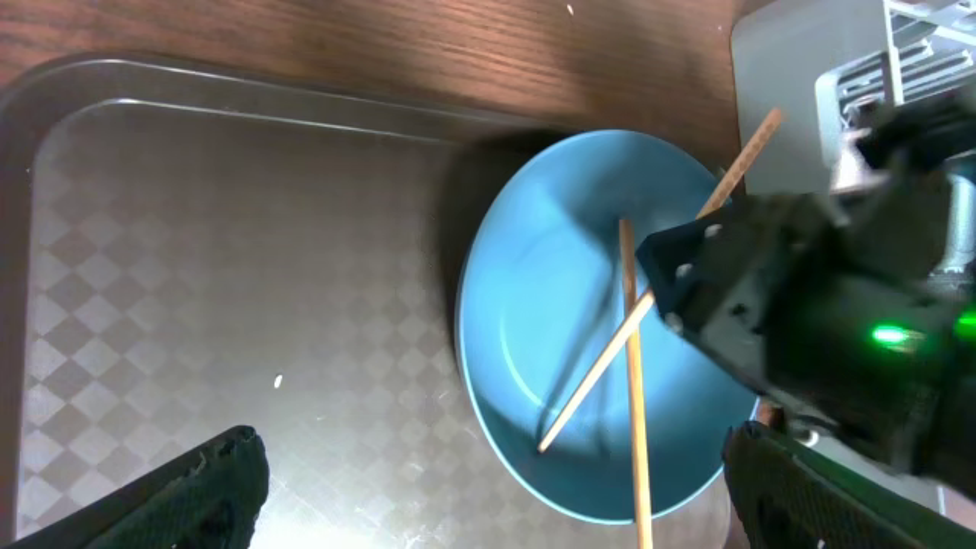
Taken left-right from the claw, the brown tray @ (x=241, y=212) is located 11.5 centimeters left.
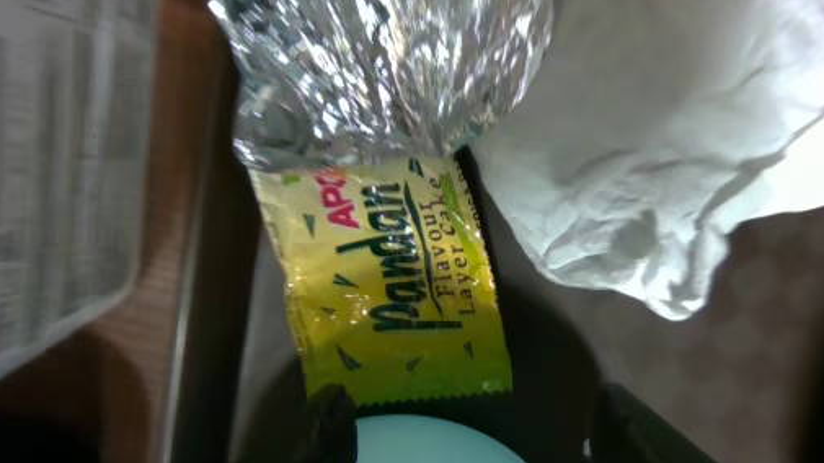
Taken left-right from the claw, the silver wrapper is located 0.9 centimeters left.
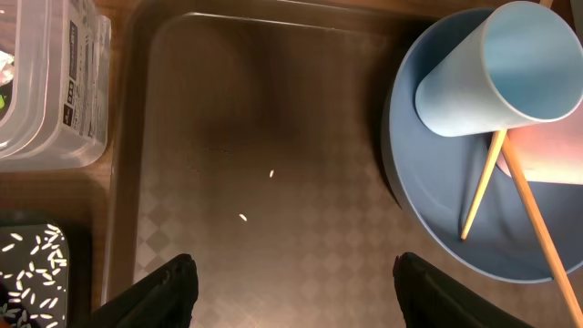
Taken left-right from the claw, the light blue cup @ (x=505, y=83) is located 15.4 centimeters right.
